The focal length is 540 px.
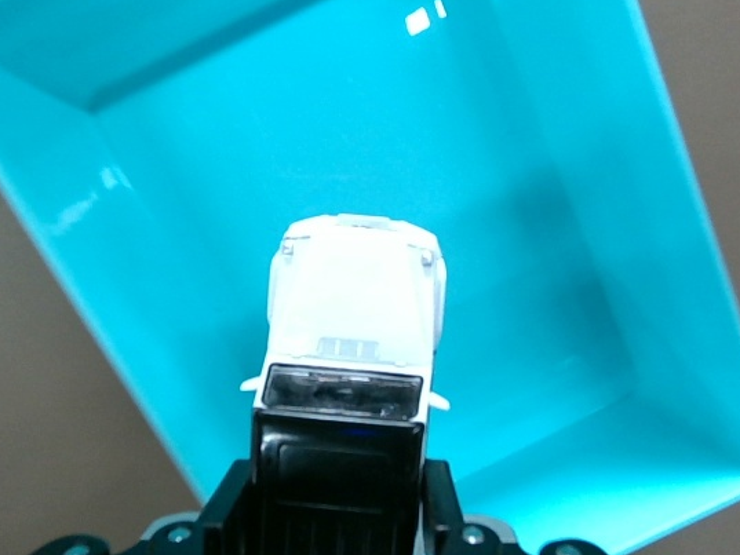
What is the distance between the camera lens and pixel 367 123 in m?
0.297

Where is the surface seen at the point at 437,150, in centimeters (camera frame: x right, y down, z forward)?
(3.8, -7.1, 30.2)

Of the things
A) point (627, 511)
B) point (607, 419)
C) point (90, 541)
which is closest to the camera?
point (90, 541)

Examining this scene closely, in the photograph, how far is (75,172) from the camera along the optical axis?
0.245 m

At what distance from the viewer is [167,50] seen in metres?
0.274

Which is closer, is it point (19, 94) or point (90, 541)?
point (90, 541)

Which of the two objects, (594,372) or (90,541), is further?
(594,372)

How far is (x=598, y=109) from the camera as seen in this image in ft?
0.805

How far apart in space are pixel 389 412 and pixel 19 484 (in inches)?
11.75

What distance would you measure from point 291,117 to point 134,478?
234mm

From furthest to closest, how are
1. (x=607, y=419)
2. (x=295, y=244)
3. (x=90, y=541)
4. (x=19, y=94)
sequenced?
1. (x=607, y=419)
2. (x=19, y=94)
3. (x=295, y=244)
4. (x=90, y=541)

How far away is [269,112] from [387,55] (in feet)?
0.233

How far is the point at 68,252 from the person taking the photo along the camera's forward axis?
210 mm

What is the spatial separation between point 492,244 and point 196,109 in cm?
18.1

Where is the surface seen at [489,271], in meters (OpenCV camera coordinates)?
(0.071, -0.003, 0.315)

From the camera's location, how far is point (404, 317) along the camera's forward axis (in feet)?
0.464

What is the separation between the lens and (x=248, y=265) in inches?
11.96

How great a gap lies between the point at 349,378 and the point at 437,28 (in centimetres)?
22.8

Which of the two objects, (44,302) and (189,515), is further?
(44,302)

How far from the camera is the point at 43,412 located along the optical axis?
1.015 feet

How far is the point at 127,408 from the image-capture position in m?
0.313

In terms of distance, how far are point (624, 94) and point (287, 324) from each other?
0.179 m

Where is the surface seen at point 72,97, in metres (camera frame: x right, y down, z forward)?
(-0.146, -0.089, 0.265)
